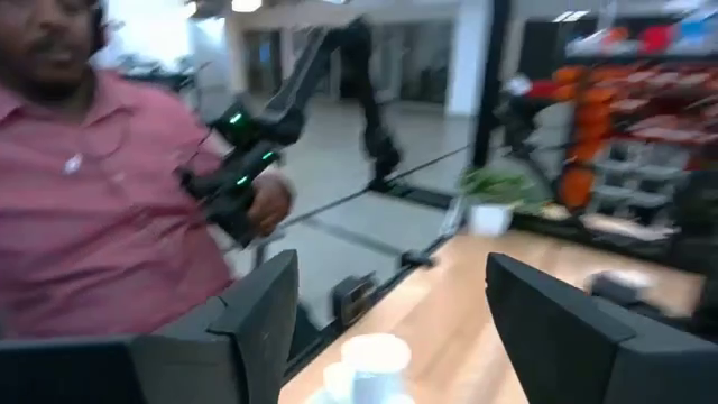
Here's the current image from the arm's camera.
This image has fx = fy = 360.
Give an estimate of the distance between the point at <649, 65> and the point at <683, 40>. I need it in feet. Estimated: 0.7 ft.
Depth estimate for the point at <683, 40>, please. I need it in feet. 6.0 ft.
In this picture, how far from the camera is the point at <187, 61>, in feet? 16.1 ft from the camera.
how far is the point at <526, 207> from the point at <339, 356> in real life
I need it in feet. 1.5 ft or so.
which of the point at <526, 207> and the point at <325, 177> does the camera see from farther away The point at <325, 177> is further.
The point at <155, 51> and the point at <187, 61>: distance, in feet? About 1.4 ft, straight-line.
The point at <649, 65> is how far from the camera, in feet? 6.7 ft.
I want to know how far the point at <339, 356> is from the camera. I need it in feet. Its depth is about 1.4 ft.
